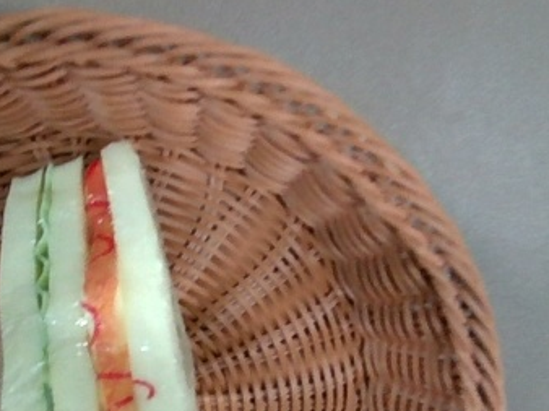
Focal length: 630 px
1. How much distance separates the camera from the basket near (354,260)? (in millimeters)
237 mm
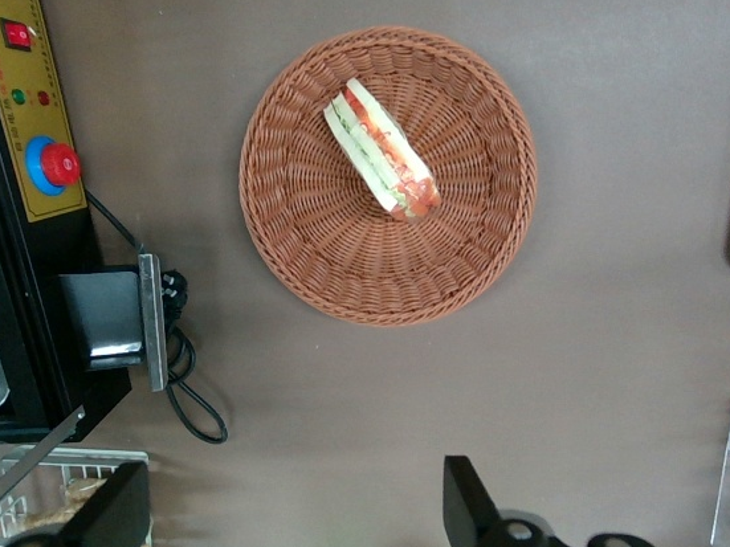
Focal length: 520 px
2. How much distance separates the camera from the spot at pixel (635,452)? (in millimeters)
637 mm
